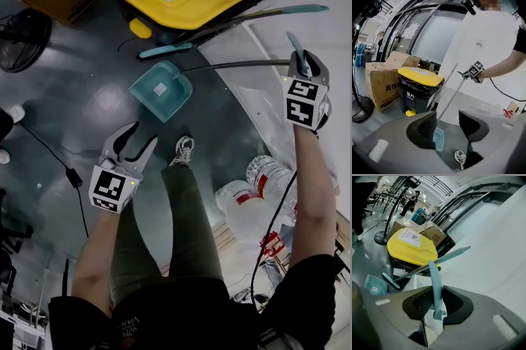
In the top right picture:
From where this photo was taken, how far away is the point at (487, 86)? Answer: The estimated depth of the point at (487, 86) from the camera is 21.6 in.
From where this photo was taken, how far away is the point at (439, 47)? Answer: The estimated depth of the point at (439, 47) from the camera is 34.7 in.
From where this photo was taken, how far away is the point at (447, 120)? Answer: The estimated depth of the point at (447, 120) from the camera is 24.1 in.
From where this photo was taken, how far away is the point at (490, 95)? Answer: The estimated depth of the point at (490, 95) from the camera is 22.3 in.
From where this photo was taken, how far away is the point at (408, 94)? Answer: The estimated depth of the point at (408, 94) from the camera is 17.2 in.
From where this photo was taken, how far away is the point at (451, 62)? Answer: The estimated depth of the point at (451, 62) from the camera is 23.6 in.
